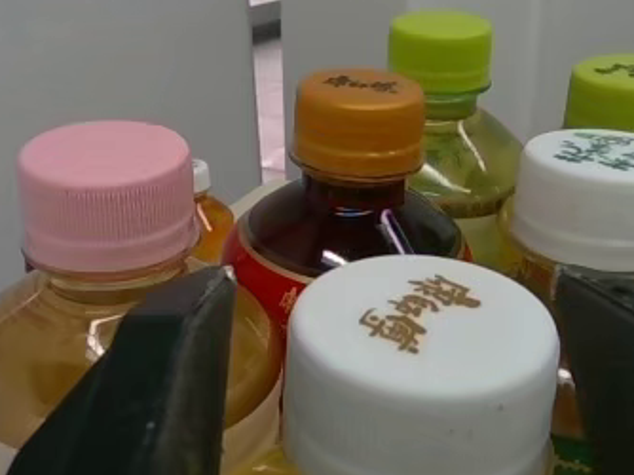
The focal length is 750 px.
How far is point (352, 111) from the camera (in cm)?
16.3
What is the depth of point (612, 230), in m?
0.15
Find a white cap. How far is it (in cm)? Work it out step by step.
Position in the image: (424, 360)
Endpoints: (284, 384), (551, 405)
Span in the image = √((551 − 284)² + (405 − 384)²) = 268 px
Actual span ≈ 3.0 cm
Depth = focal length × actual span / span in the image = 750 × 3.0 / 268 = 8.4 cm
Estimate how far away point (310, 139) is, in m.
0.17
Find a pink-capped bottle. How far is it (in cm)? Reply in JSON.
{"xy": [107, 187], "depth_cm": 15.4}
